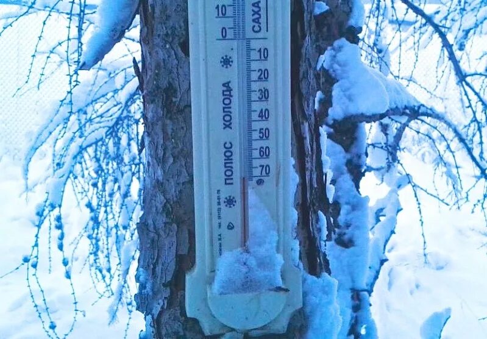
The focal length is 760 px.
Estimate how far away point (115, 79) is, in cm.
137.2
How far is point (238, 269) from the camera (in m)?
0.695
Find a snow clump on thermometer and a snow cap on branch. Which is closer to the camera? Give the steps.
Snow clump on thermometer: pixel (253, 256), depth ≈ 69.8 cm
Snow cap on branch: pixel (360, 83), depth ≈ 112.9 cm
Depths: 69.8 < 112.9
Closer: snow clump on thermometer
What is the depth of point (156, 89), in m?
0.706
